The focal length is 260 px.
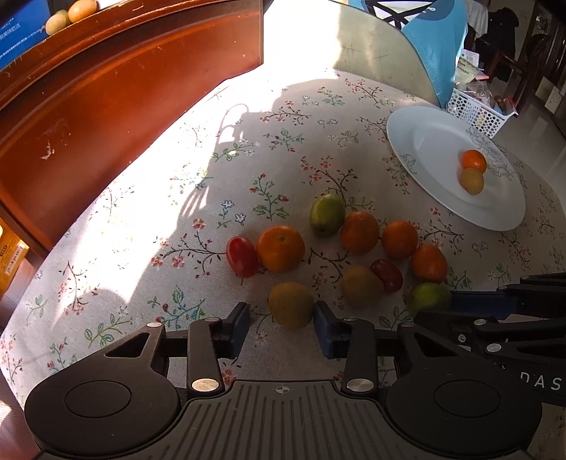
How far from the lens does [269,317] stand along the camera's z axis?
168 millimetres

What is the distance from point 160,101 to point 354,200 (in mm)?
243

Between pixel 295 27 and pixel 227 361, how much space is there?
18.49 inches

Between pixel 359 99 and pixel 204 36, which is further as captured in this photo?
pixel 359 99

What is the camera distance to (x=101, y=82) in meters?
0.168

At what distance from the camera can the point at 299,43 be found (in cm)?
34.9

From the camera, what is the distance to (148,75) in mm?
213

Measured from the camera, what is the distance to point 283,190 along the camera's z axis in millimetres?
227

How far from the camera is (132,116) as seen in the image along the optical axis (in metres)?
0.226

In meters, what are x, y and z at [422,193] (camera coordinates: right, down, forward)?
(0.137, -0.051, 0.234)

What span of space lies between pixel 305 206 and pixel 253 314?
101 millimetres

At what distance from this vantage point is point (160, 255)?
19.0 centimetres

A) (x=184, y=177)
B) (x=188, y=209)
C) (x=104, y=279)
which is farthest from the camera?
(x=184, y=177)

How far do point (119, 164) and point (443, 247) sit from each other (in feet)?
1.098

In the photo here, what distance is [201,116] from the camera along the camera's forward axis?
28.6cm

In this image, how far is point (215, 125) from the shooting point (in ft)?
0.914

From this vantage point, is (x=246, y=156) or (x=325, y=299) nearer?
(x=325, y=299)

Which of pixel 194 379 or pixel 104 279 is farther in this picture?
pixel 104 279

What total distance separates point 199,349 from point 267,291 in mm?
101

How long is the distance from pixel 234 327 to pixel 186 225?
124 mm

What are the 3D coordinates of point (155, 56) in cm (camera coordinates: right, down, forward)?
(-13.8, -20.2, 20.5)

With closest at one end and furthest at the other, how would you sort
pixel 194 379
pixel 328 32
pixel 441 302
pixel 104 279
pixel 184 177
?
1. pixel 194 379
2. pixel 441 302
3. pixel 104 279
4. pixel 184 177
5. pixel 328 32

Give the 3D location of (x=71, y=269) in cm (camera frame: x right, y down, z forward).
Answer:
(-18.7, 2.2, 17.7)
